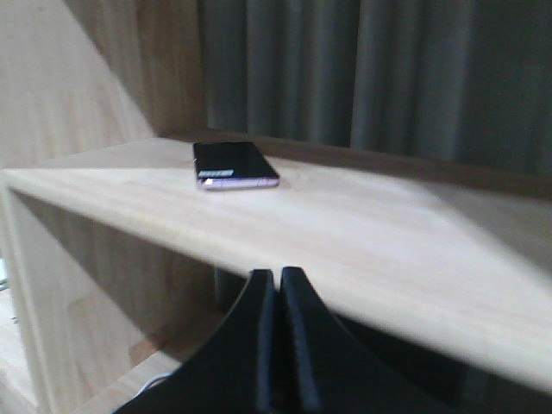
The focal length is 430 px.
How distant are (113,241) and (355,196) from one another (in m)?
0.340

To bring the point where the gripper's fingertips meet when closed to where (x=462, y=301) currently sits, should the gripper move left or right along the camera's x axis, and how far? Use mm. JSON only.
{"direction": "right", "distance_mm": 89}

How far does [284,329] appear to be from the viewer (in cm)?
10.4

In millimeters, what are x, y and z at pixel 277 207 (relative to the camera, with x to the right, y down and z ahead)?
(1, 11, 331)

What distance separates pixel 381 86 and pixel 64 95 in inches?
14.70

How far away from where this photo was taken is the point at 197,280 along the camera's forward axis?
0.698m

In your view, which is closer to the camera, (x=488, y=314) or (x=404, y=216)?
(x=488, y=314)

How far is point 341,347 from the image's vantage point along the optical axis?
0.078 metres

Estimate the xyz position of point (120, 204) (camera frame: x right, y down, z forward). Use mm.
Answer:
(-123, 9, 337)

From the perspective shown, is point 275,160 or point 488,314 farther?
point 275,160

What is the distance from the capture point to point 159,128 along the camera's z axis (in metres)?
0.588

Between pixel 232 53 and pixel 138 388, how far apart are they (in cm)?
49.9

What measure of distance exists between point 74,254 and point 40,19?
25.8 cm

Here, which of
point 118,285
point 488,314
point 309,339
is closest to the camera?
point 309,339

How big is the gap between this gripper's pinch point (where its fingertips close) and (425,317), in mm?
110

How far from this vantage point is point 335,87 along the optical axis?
0.590 meters

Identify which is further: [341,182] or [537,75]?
[537,75]

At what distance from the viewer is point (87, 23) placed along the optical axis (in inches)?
18.83

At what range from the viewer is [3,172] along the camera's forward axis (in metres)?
0.429

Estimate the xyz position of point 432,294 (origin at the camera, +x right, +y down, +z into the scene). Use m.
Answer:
(0.077, 0.050, 0.211)

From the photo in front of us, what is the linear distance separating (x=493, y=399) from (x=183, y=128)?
540mm

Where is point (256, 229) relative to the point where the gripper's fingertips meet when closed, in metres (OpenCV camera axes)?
(-0.014, -0.005, 0.169)

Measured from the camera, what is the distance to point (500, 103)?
0.493 m

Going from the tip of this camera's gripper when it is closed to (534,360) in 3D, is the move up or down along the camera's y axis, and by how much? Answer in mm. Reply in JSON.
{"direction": "down", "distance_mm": 39}

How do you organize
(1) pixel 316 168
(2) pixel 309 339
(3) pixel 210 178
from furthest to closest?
(1) pixel 316 168 → (3) pixel 210 178 → (2) pixel 309 339

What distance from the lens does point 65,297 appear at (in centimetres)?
50.7

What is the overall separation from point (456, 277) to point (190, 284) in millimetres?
524
